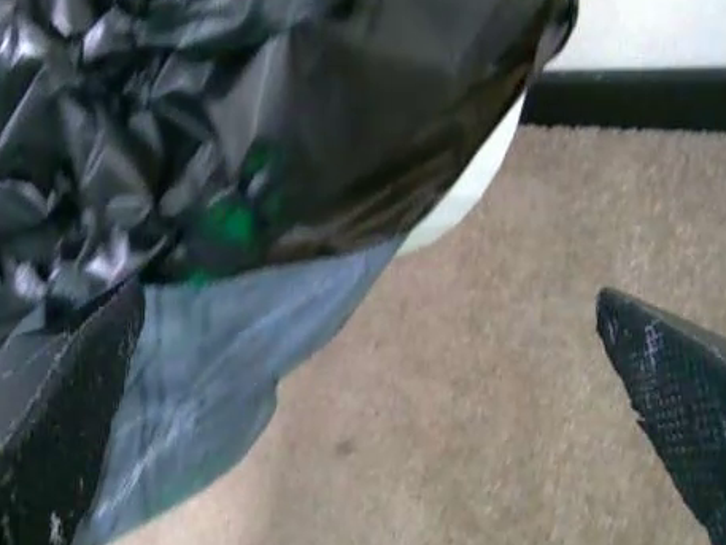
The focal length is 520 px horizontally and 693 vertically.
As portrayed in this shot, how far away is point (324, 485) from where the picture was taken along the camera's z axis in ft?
1.56

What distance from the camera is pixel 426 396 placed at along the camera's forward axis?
1.580 feet

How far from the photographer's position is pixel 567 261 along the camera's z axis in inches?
19.41

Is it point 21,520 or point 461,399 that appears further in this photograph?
point 461,399

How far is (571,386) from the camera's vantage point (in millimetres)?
448

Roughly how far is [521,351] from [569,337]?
0.131 feet

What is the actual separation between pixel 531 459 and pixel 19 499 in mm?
419

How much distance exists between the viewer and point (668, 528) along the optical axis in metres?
0.39

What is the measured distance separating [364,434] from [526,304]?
174mm

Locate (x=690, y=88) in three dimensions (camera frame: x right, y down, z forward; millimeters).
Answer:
(284, -121, 482)

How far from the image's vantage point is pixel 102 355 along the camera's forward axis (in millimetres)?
95

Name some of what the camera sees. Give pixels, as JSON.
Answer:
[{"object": "bag", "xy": [234, 59]}]

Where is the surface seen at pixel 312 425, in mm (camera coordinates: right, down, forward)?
(-51, 112, 504)

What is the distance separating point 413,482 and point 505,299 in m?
0.15

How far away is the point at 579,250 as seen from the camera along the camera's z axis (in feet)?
1.62

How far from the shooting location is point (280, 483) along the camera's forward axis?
1.599 feet

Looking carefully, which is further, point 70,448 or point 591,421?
point 591,421
